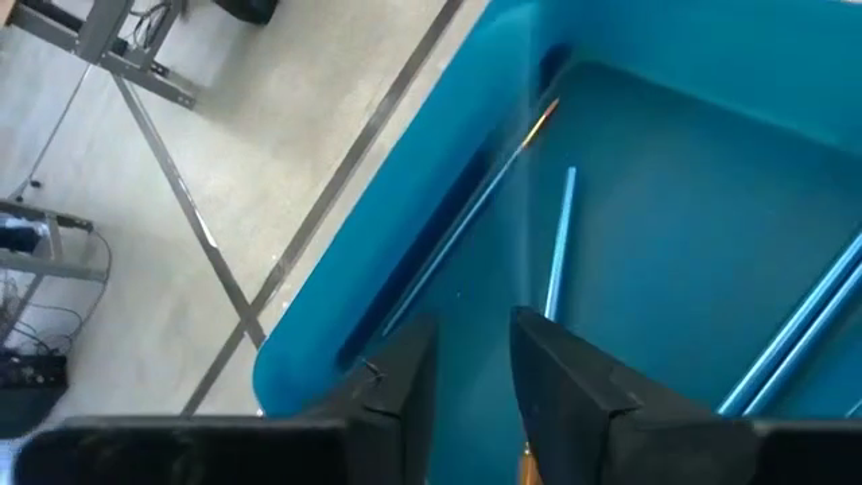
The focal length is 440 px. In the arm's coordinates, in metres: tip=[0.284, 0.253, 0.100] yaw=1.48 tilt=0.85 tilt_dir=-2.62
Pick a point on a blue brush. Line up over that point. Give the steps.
Blue brush: pixel (551, 303)
Where the gripper would land: (592, 351)
Error right in the image ≈ -0.016 m
Error up in the image ≈ 0.024 m
Image right, in the arm's axes = (cos(yaw), sin(yaw)) = (cos(1.48), sin(1.48)) = (0.091, 0.996)
Image up, in the arm's axes = (-sin(yaw), cos(yaw)) = (-0.996, 0.091)
Move = error right × image right + error up × image up = -0.016 × (0.091, 0.996) + 0.024 × (-0.996, 0.091) = (-0.025, -0.014) m
Goal = tip + move = (0.284, 0.253) + (-0.025, -0.014) = (0.259, 0.239) m
Length of the move = √((-0.025)² + (-0.014)²) = 0.029 m
Lined up already (within 0.02 m)? 0.029 ≥ 0.02, so no
